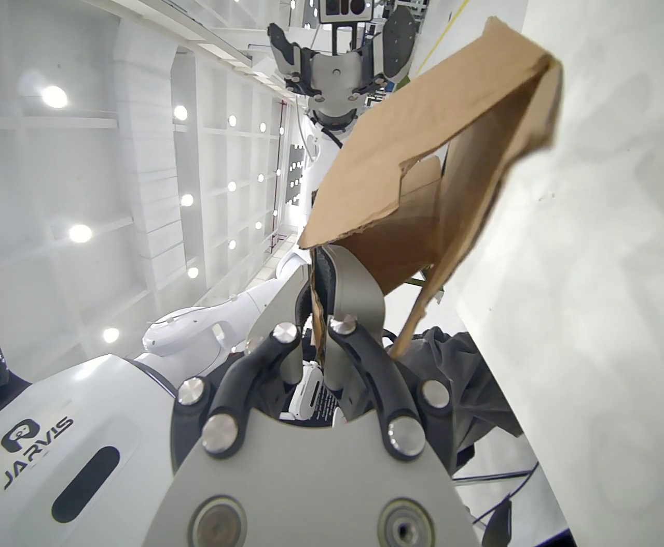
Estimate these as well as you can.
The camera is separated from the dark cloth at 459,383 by 50 centimetres.
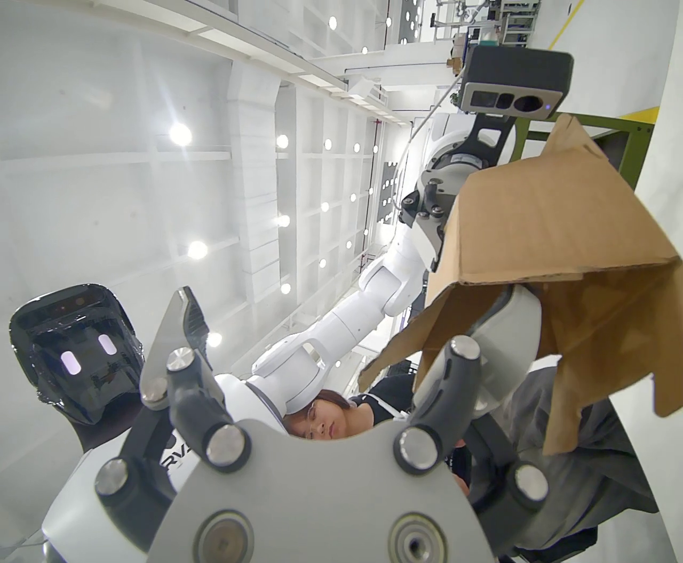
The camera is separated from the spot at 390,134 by 671 centimetres.
